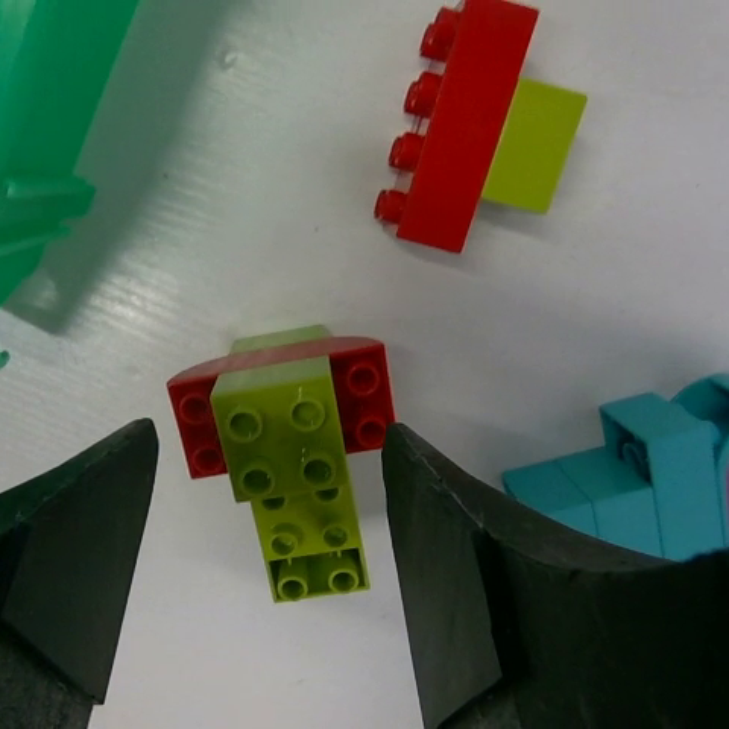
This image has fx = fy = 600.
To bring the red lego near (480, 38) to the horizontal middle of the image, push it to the left.
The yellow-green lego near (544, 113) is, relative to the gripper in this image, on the right.
